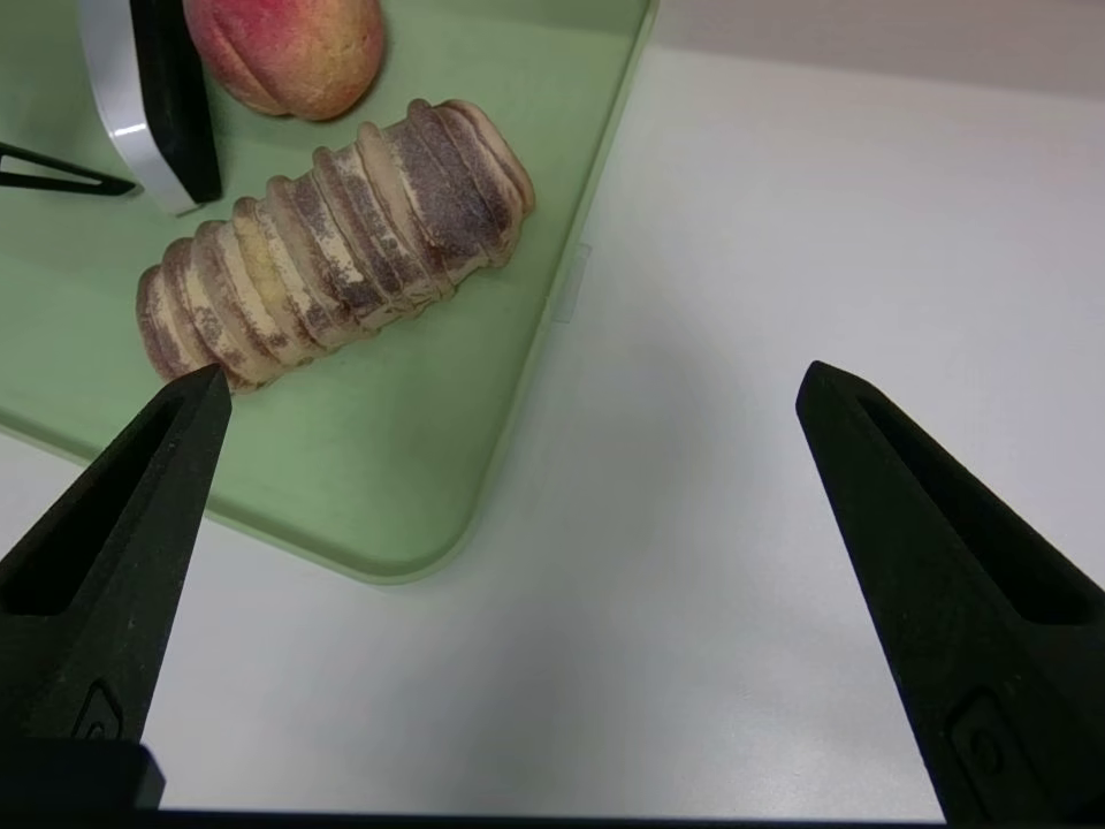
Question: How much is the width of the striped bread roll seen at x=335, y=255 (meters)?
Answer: 0.063 m.

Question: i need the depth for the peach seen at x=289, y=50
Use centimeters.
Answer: 26.3 cm.

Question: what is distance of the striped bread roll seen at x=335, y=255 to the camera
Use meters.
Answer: 0.253 m.

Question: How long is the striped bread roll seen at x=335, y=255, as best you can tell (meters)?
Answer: 0.148 m.

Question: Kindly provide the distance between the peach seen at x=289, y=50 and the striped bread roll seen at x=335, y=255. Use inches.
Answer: 3.1 in.

